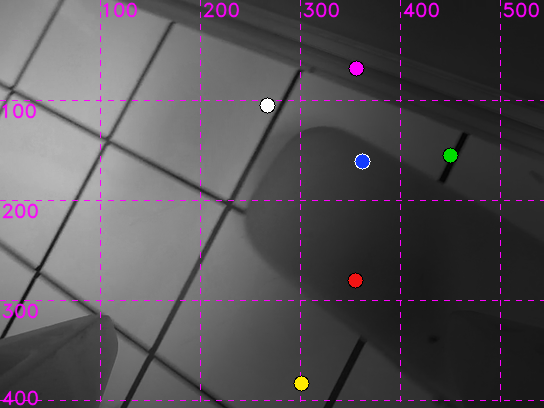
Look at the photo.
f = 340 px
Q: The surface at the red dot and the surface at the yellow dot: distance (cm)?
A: 7
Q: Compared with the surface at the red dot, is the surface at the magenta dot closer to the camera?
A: No
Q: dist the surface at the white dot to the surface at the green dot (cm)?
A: 11
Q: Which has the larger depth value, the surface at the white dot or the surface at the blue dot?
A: surface at the white dot
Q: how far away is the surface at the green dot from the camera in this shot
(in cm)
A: 18
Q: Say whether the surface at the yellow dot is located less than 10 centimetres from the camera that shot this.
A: No
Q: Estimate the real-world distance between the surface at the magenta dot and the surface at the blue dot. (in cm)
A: 8
